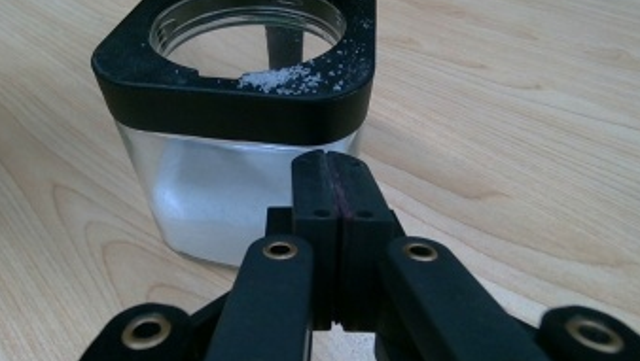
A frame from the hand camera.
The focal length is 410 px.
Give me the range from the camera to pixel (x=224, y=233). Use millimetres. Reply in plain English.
Its depth is about 134 mm.
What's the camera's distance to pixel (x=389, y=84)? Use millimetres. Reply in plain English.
Close to 241 mm.
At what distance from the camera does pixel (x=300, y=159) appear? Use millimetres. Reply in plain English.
It's roughly 107 mm from the lens.
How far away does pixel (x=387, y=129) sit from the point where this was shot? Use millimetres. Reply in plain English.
It's about 213 mm away.
